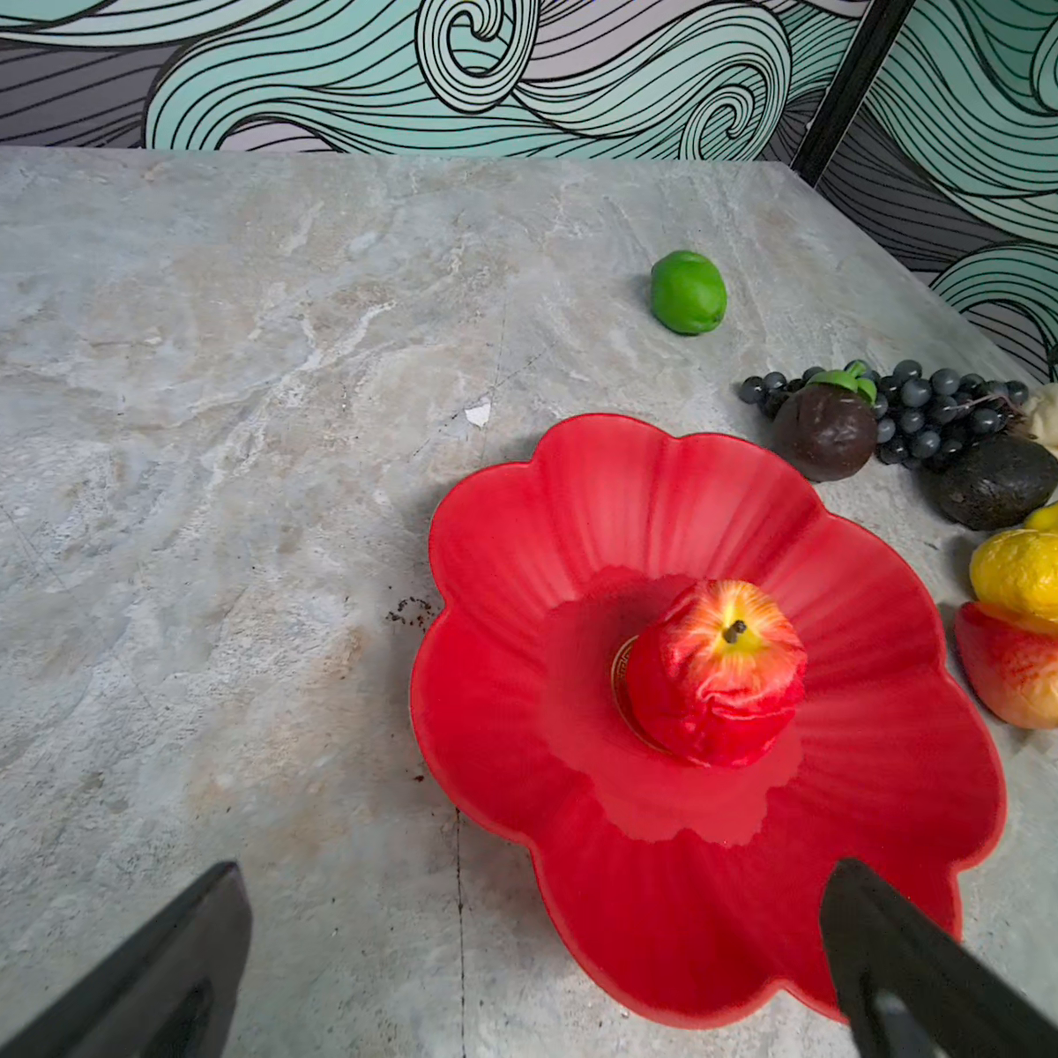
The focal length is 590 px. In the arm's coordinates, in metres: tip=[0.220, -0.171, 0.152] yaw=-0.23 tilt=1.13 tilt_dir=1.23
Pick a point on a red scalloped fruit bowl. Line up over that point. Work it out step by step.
Red scalloped fruit bowl: at (685, 857)
Spot straight below the gripper: (437, 970)
Offset right in the image ≈ 0.097 m
Offset up in the image ≈ 0.035 m
Image right, in the arm's axes = (cos(yaw), sin(yaw)) = (cos(-0.23), sin(-0.23)) = (0.974, -0.228)
Image up, in the arm's axes = (-sin(yaw), cos(yaw)) = (0.228, 0.974)
Move = offset right * image right + offset up * image up = 0.097 * (0.974, -0.228) + 0.035 * (0.228, 0.974) = (0.102, 0.012) m
Target = tip + move = (0.220, -0.171) + (0.102, 0.012) = (0.322, -0.159) m
Distance to move = sqrt(0.102^2 + 0.012^2) = 0.103 m
Lined up before moving (within 0.02 m)? 0.103 >= 0.02, so no
